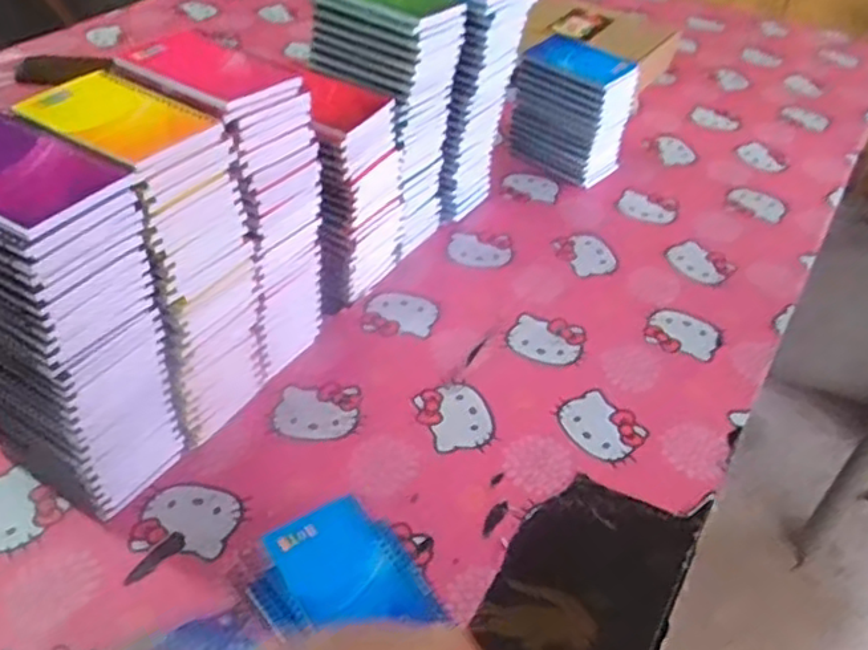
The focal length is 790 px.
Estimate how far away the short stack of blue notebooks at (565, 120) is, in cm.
105.8
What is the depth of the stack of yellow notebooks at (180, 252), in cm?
66.6
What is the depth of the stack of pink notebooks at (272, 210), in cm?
74.2
